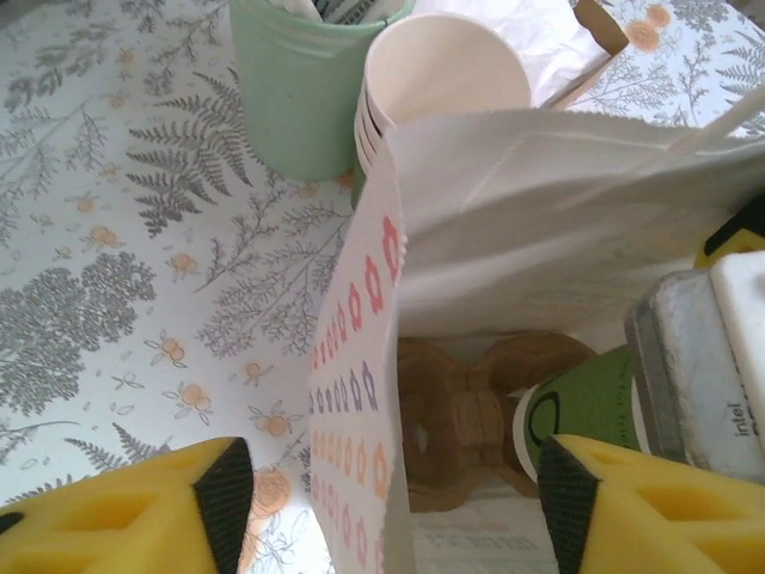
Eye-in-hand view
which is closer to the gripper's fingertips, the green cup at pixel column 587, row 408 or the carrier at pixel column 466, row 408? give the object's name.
green cup
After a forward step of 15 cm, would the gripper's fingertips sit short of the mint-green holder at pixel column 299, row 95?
yep
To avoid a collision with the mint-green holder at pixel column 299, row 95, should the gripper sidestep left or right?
right
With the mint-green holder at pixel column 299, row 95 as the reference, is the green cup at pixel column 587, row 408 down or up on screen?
down
